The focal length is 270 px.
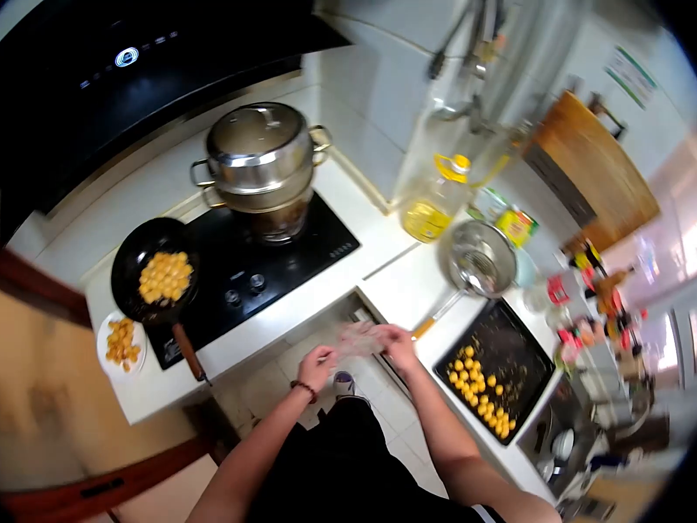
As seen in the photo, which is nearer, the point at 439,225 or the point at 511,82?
the point at 511,82

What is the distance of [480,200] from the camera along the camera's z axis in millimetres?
917

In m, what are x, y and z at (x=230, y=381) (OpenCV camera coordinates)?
(-0.621, 0.651, 1.231)

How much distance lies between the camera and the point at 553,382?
705 mm

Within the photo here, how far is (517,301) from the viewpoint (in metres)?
0.827

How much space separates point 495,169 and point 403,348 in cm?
70.2

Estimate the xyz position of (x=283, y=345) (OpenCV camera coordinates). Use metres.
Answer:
(-0.331, 0.436, 1.317)

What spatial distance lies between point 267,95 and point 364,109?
306mm

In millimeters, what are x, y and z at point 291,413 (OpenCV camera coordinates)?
(-101, 286, 438)

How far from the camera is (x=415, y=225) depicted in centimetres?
90.9

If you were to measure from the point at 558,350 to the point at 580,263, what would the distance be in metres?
0.341

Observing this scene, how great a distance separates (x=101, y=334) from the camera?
620mm

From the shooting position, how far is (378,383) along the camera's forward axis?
1447 mm

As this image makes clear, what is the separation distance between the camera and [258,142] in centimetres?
54.3

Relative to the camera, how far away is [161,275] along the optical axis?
2.179ft

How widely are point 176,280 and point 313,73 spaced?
81.4 cm

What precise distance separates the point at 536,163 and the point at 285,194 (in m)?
0.711

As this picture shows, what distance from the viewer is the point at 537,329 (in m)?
0.817

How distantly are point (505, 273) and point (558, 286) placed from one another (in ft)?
0.683
